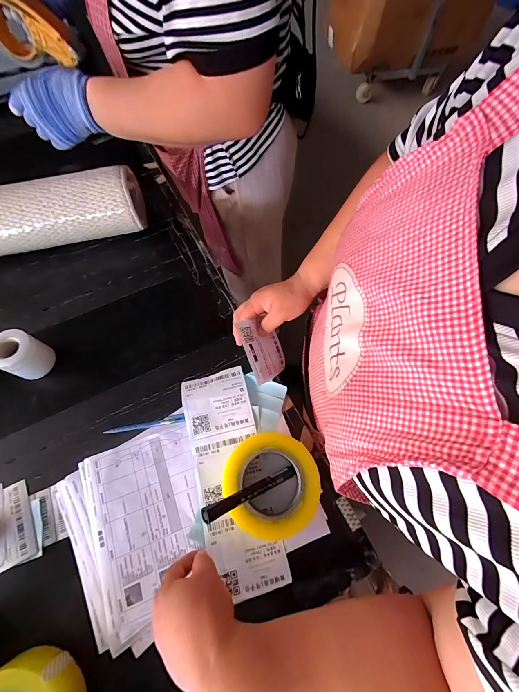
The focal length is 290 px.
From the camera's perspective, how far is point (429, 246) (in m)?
0.213

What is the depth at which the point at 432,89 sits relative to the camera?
193.9cm

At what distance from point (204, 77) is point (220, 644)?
23.66 inches

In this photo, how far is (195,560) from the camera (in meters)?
0.333

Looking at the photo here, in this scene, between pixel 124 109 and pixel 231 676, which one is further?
pixel 124 109

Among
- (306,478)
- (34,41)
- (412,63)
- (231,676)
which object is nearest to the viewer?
(231,676)

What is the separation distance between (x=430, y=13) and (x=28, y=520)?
280.5cm

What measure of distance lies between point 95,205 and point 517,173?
57.6 cm

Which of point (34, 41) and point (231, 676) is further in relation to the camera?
point (34, 41)

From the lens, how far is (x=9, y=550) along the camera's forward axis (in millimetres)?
389

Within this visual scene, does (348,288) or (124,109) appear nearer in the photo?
(348,288)

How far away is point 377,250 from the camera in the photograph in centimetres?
25.5

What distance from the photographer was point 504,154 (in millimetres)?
184

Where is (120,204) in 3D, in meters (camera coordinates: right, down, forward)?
(-0.246, -0.252, 0.521)

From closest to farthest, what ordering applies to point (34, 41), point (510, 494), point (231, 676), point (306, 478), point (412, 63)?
1. point (510, 494)
2. point (231, 676)
3. point (306, 478)
4. point (34, 41)
5. point (412, 63)

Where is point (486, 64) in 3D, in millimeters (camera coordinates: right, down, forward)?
(171, -212, 221)

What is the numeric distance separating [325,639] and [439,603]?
0.114m

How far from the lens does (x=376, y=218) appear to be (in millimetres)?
266

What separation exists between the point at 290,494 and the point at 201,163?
64.9cm

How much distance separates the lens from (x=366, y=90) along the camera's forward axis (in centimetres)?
203.3

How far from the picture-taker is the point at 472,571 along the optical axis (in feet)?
0.595

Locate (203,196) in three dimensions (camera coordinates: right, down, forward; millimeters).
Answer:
(-130, -350, 686)

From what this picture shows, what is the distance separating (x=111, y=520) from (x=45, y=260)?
48.8 cm
